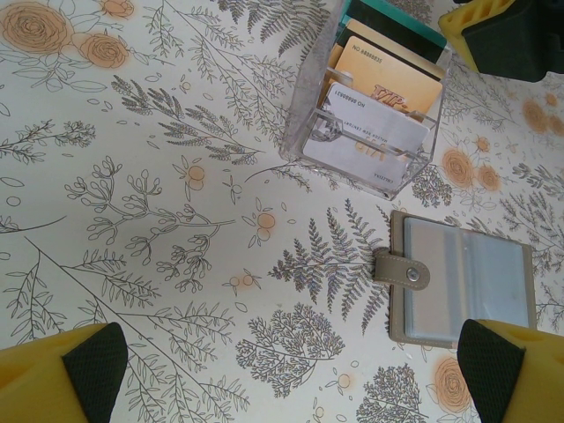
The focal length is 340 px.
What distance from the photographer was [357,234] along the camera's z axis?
10.56 inches

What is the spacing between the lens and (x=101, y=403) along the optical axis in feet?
0.273

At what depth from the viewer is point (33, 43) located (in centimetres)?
21.4

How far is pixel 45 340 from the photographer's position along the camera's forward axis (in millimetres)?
79

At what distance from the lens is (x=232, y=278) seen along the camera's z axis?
0.222 m

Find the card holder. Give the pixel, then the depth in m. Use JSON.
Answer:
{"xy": [463, 278], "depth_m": 0.286}

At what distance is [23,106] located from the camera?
0.664 ft

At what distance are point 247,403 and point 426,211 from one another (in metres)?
0.213

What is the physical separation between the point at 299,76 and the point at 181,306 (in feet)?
0.661

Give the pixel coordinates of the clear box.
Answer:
[366,114]

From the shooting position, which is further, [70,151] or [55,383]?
[70,151]

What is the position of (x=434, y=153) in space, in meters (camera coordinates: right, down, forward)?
(0.144, -0.056, 0.328)

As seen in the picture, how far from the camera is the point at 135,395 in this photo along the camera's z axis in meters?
0.185

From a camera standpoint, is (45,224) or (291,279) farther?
(291,279)

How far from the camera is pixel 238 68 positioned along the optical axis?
26.8 cm

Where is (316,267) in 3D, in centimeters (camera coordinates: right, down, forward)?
(2.3, 4.0, 24.7)

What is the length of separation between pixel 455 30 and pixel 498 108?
228mm

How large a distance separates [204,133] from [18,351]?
0.619 ft

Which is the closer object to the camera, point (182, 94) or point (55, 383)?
point (55, 383)
